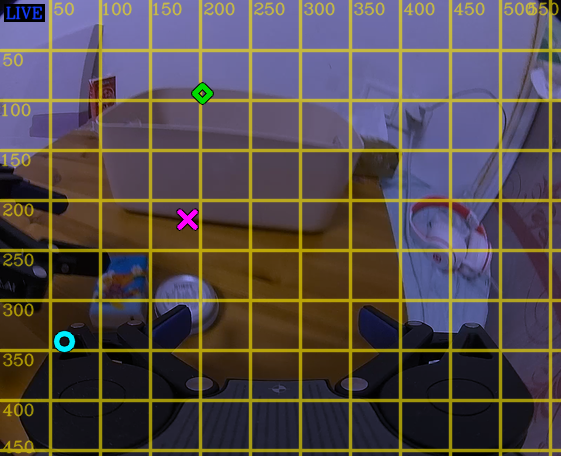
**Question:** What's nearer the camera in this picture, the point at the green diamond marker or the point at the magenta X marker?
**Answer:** the point at the magenta X marker

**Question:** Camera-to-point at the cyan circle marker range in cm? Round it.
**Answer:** 6 centimeters

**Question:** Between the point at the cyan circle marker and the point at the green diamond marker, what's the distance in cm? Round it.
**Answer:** 39 centimeters

